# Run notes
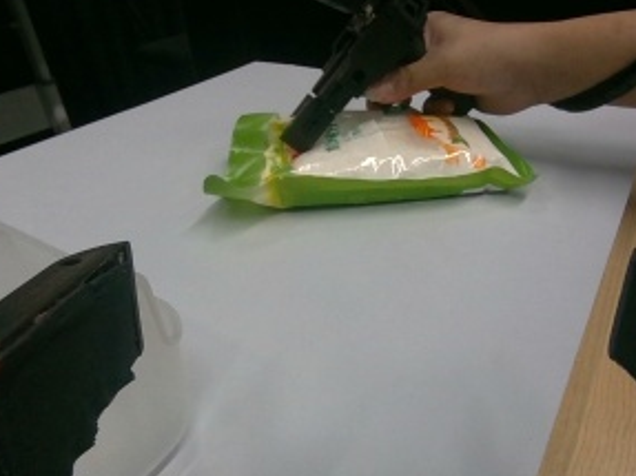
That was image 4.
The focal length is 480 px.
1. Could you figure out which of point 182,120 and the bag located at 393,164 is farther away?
point 182,120
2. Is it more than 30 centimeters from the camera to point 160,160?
Yes
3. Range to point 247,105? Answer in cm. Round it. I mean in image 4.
55
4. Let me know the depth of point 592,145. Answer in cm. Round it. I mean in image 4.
40
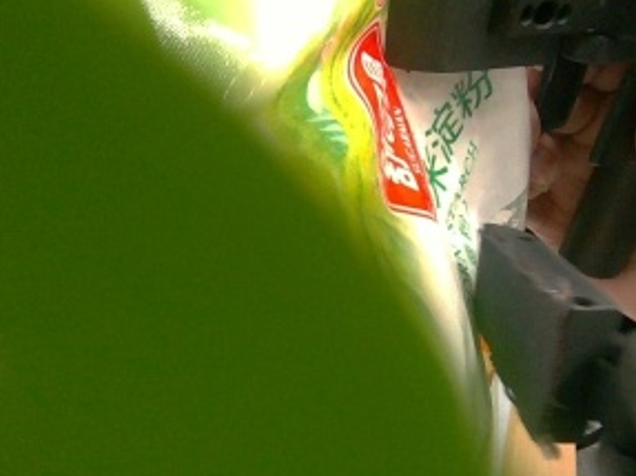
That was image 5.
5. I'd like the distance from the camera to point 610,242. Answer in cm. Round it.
16
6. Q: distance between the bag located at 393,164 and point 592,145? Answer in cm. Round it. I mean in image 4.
20
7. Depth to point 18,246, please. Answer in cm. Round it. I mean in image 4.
23
